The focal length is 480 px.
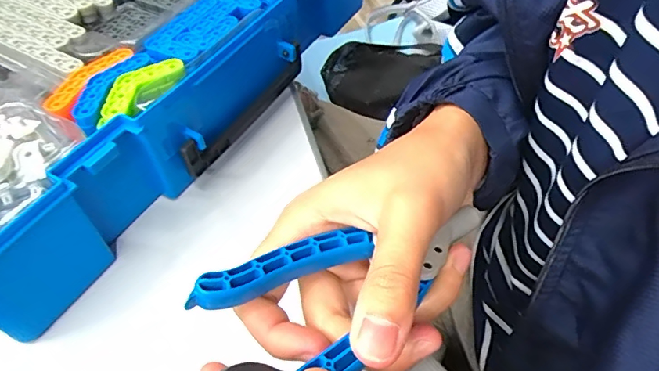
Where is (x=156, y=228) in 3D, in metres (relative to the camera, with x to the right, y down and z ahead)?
(-0.102, 0.026, 0.284)

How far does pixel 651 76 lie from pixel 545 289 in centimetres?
13.9

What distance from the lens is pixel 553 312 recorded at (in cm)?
27.3

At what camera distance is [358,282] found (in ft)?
0.706

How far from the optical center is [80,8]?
1.044 ft

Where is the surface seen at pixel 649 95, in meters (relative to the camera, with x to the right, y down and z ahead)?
(0.119, -0.034, 0.178)

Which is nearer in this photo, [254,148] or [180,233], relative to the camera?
[180,233]

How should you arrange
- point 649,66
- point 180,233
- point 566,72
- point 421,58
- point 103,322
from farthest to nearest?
point 421,58 > point 180,233 > point 103,322 > point 566,72 > point 649,66

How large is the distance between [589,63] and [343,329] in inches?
6.31

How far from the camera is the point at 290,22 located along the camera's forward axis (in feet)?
1.078

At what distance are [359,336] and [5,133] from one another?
21.2cm

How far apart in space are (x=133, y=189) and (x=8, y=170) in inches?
2.38

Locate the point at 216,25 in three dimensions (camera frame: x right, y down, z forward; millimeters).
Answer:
(-71, -100, 300)

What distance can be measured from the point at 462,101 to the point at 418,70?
396 mm

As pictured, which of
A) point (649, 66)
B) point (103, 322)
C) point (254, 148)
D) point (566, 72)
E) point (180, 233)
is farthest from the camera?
point (254, 148)

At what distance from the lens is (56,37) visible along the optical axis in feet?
0.969

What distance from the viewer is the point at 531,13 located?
0.732 ft

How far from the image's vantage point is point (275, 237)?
20.2 cm

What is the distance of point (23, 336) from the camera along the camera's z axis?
0.774ft

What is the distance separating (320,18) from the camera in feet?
1.198

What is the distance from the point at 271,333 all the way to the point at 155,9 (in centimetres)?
25.7

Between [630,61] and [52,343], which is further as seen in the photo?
[52,343]

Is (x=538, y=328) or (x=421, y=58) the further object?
(x=421, y=58)
